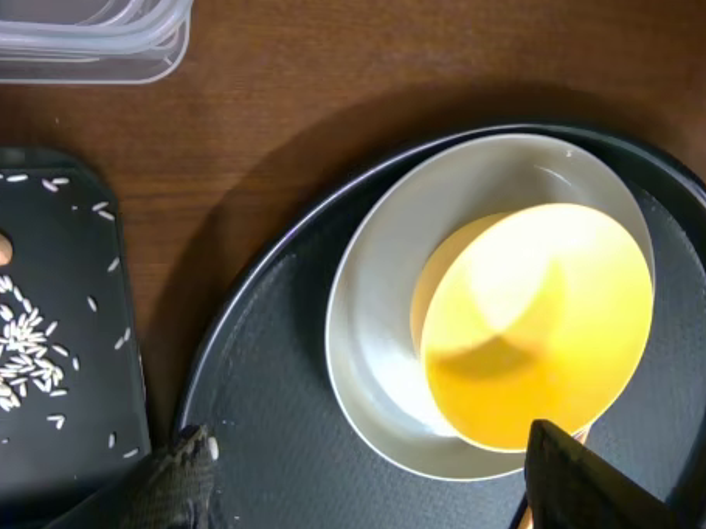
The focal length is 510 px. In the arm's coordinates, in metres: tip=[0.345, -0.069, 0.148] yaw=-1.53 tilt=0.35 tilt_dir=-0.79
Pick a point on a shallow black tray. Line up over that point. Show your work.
Shallow black tray: pixel (312, 494)
Spot straight below the gripper: (287, 271)
Gap right in the picture ≈ 0.011 m
Gap up in the picture ≈ -0.129 m
Picture right, in the arm's axes = (cos(yaw), sin(yaw)) = (cos(-1.53), sin(-1.53)) = (0.041, -0.999)
Picture up, in the arm's axes = (-sin(yaw), cos(yaw)) = (0.999, 0.041)
Move = gap right × picture right + gap up × picture up = 0.011 × (0.041, -0.999) + (-0.129) × (0.999, 0.041) = (-0.128, -0.016) m
Target = tip + move = (0.345, -0.069) + (-0.128, -0.016) = (0.217, -0.085) m
Distance to move = √((-0.128)² + (-0.016)²) = 0.129 m
Lined up before the move (within 0.02 m)? 0.129 ≥ 0.02, so no
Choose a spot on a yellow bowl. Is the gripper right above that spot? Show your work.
Yellow bowl: pixel (536, 326)
Spot straight below the gripper: (287, 271)
Gap right in the picture ≈ 0.137 m
Gap up in the picture ≈ -0.038 m
Picture right, in the arm's axes = (cos(yaw), sin(yaw)) = (cos(-1.53), sin(-1.53)) = (0.041, -0.999)
Picture up, in the arm's axes = (-sin(yaw), cos(yaw)) = (0.999, 0.041)
Move = gap right × picture right + gap up × picture up = 0.137 × (0.041, -0.999) + (-0.038) × (0.999, 0.041) = (-0.032, -0.138) m
Target = tip + move = (0.345, -0.069) + (-0.032, -0.138) = (0.313, -0.207) m
Distance to move = √((-0.032)² + (-0.138)²) = 0.142 m
Lined up (within 0.02 m)? 0.142 ≥ 0.02, so no
